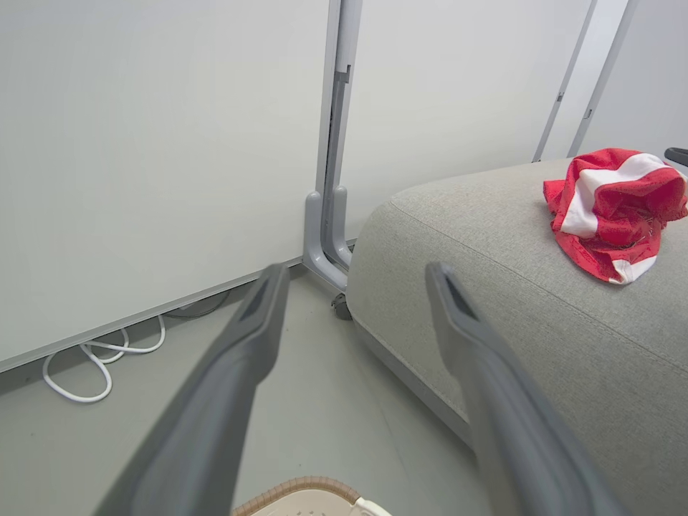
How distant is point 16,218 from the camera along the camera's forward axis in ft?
1.525

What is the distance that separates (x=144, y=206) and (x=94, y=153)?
10.3 centimetres

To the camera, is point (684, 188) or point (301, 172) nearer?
point (684, 188)

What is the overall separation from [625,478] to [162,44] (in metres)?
0.741

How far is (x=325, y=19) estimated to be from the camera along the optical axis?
1.981 feet

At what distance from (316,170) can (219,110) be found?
0.240 meters

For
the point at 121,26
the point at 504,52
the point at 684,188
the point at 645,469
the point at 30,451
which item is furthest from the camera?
the point at 504,52

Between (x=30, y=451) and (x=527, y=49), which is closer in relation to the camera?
(x=30, y=451)

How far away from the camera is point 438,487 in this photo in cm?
50.7

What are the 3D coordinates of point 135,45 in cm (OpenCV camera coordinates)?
(-27.3, -28.0, 45.7)

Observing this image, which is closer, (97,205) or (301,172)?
(97,205)

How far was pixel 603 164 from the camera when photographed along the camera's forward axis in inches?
15.62

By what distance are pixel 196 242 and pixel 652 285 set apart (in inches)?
26.75

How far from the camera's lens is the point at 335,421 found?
587mm

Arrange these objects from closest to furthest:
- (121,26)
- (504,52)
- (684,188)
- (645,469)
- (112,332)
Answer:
(645,469)
(684,188)
(121,26)
(112,332)
(504,52)

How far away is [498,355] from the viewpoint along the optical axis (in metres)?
0.063

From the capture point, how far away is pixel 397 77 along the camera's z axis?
30.10 inches

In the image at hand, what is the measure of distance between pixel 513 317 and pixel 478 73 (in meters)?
0.813

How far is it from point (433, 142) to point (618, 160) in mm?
611

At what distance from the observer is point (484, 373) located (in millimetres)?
61

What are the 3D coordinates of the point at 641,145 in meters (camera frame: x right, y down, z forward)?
(1.047, -0.395, 1.110)

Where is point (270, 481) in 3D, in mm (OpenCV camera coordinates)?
(-102, 315, 500)

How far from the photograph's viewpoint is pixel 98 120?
47.2cm
